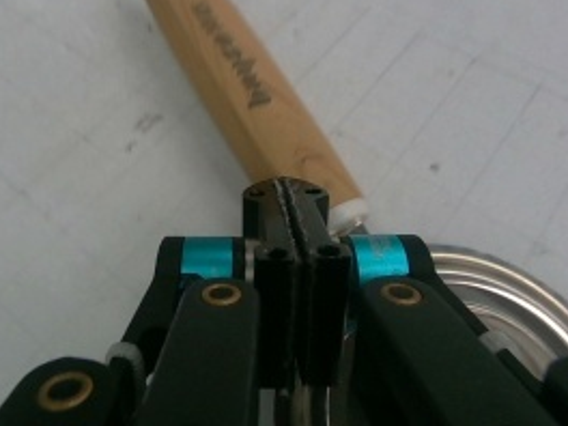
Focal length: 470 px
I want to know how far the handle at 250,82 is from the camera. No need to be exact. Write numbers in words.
eleven centimetres
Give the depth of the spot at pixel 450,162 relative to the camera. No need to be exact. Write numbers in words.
thirteen centimetres
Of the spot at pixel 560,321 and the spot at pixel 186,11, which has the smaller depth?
the spot at pixel 560,321
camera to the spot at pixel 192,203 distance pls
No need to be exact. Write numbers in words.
thirteen centimetres
